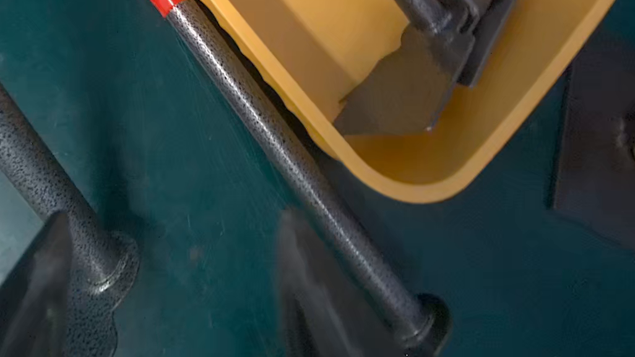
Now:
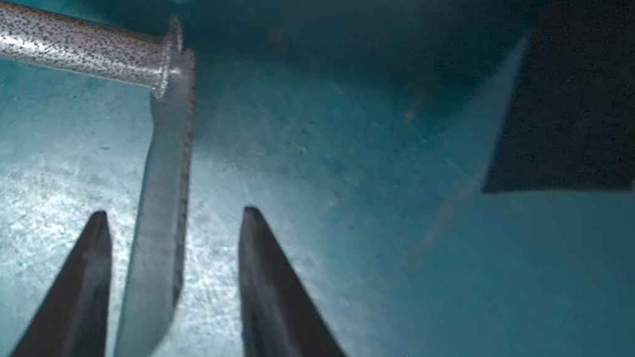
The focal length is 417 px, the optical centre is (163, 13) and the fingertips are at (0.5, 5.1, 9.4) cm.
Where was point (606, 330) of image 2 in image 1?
out of view
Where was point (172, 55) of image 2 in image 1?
[123, 270]
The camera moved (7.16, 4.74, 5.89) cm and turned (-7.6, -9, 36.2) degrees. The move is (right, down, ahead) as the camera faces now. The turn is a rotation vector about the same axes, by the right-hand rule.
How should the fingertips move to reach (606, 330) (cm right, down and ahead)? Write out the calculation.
In image 1: out of view, so can't triangulate
Estimated depth ≈ 17.4 cm
Right of the camera ≈ 18.5 cm
Down from the camera ≈ 12.4 cm
From the fingertips = (right, down, depth) − fingertips = (18.5, 12.4, 17.4) − (0.5, 5.1, 9.4) = (18.0, 7.3, 8.0) cm
Between the fingers? no
